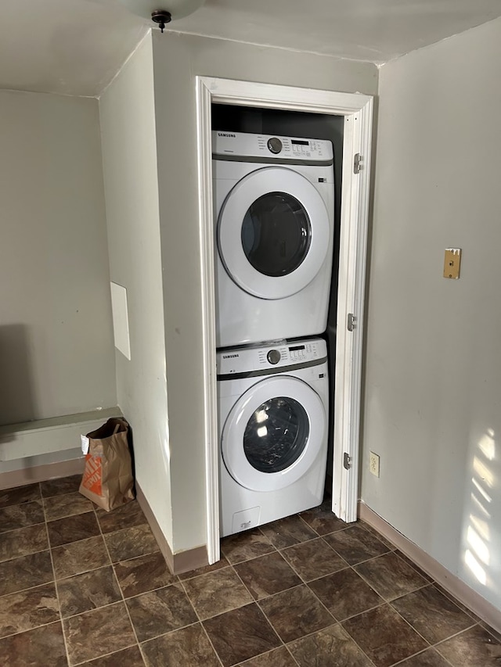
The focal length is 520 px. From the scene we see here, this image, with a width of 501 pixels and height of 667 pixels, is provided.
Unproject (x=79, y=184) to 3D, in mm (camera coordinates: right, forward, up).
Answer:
(-904, 2734, 786)

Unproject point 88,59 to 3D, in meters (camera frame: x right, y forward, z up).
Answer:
(-0.64, 2.04, 1.08)

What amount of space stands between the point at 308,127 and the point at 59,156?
1.28 meters

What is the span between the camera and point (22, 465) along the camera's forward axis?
2830mm

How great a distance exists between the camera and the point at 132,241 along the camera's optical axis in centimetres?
229

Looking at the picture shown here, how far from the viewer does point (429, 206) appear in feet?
6.36

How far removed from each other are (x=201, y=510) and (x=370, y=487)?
0.82 meters

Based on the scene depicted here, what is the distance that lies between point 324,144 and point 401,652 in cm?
198

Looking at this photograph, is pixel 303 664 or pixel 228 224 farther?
pixel 228 224

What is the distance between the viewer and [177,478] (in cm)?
206

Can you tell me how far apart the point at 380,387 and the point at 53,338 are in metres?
1.75

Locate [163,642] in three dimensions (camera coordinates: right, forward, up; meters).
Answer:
(-0.30, 1.78, -1.06)

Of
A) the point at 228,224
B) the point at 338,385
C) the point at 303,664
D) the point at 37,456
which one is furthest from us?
the point at 37,456

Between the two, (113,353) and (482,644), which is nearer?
(482,644)

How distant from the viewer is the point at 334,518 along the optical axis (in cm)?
250

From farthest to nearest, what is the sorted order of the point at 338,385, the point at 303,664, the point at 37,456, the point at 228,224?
the point at 37,456 > the point at 338,385 > the point at 228,224 > the point at 303,664

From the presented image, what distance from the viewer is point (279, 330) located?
90.3 inches

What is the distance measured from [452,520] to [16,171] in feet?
8.39

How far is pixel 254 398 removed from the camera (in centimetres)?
224

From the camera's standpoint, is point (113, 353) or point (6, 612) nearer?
point (6, 612)

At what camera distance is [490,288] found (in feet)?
5.65

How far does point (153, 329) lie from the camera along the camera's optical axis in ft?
6.81

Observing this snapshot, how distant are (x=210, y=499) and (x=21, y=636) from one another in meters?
0.80
